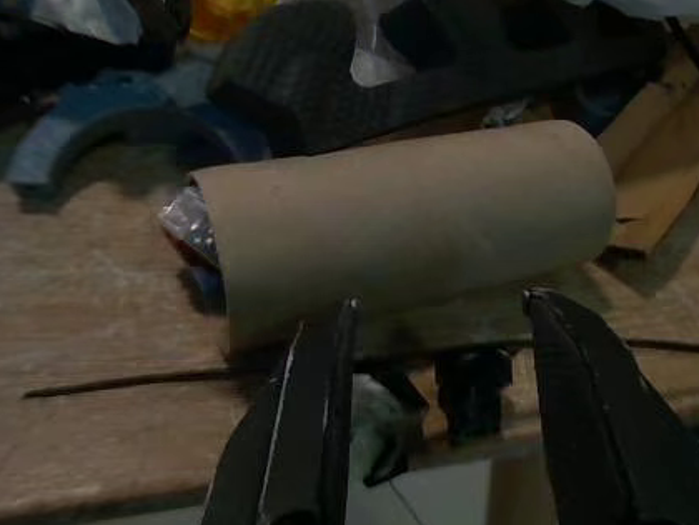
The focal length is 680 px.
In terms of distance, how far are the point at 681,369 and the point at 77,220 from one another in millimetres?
219

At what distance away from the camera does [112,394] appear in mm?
207

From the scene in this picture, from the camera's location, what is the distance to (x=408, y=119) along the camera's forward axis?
0.847ft

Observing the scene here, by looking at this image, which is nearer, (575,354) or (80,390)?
(575,354)

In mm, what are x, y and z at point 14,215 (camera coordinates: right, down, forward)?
(-123, -17, 255)

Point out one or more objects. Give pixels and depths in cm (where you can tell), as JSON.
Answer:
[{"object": "cardboard tube", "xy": [406, 227]}, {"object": "thin dark stick", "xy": [123, 382], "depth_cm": 21.0}]

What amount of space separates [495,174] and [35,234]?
0.165 meters

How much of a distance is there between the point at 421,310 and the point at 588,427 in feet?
0.497

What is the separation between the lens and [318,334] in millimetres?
97

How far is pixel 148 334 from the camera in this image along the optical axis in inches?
8.75

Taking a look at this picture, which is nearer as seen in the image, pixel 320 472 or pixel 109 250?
pixel 320 472

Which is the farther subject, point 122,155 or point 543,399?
point 122,155

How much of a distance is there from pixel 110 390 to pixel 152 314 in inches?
1.16

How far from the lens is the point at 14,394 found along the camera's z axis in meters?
0.205

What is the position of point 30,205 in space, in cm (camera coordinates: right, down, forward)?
(-11.9, -2.1, 26.0)

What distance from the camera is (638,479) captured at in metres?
0.068

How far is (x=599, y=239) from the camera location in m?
0.230

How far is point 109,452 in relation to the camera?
0.194 metres
